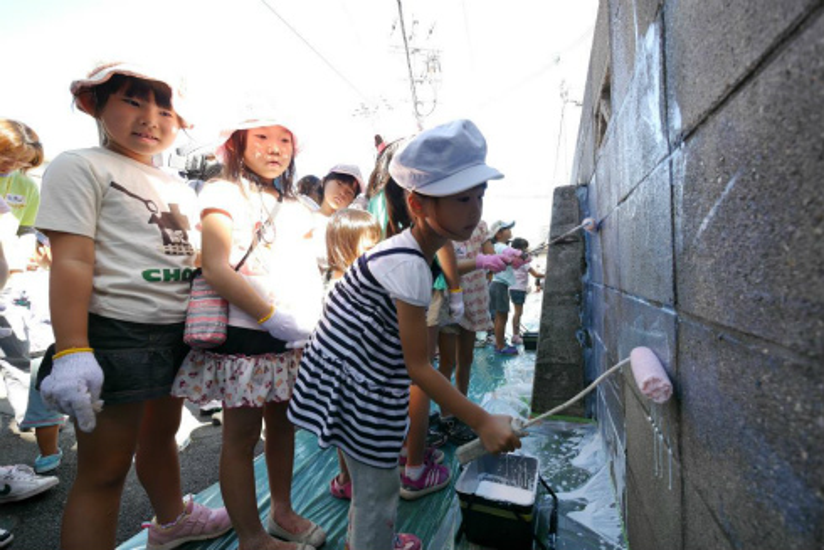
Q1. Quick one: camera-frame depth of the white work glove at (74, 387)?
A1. The white work glove at (74, 387) sits about 36.2 inches away.

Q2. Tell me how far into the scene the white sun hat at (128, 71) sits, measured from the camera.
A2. Close to 41.5 inches.

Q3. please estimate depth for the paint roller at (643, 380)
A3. 32.7 inches from the camera.

